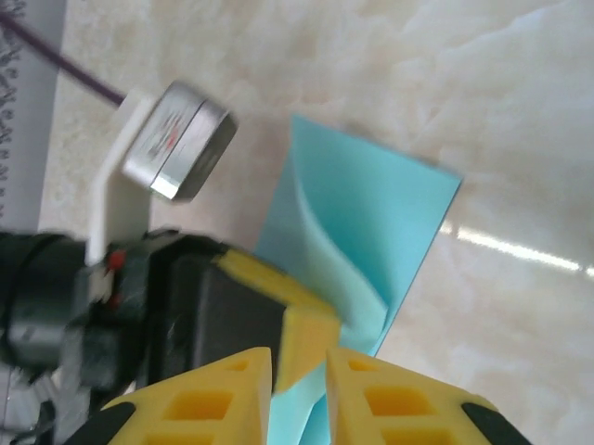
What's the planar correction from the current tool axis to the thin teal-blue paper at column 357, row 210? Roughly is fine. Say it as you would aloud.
Right: three centimetres / up: zero centimetres

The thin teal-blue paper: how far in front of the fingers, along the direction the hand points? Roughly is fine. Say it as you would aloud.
Nine centimetres

